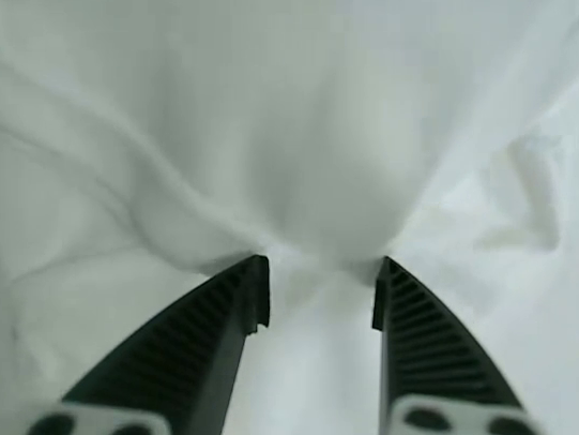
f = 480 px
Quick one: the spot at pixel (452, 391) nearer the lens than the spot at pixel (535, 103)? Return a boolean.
True
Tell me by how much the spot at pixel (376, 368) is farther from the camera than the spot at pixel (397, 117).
29 millimetres.
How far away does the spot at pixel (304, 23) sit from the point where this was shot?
114 millimetres.
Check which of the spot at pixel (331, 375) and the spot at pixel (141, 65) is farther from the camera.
The spot at pixel (331, 375).
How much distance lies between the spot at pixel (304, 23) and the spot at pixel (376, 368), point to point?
102 millimetres.
